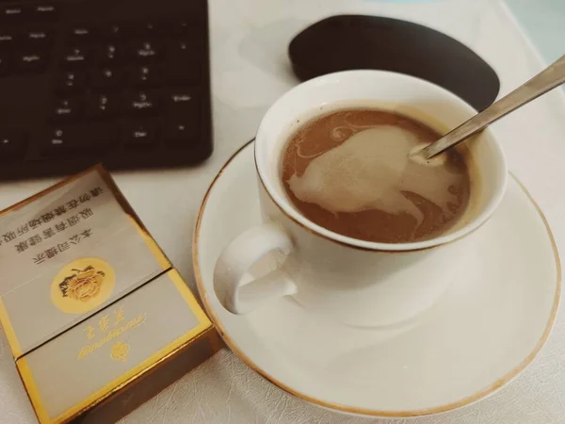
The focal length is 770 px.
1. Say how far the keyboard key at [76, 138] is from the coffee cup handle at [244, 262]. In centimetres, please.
Looks like 12.2 centimeters.
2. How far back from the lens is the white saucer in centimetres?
27.8 centimeters, roughly.
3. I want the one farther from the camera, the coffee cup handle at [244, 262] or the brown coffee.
The brown coffee, by depth.
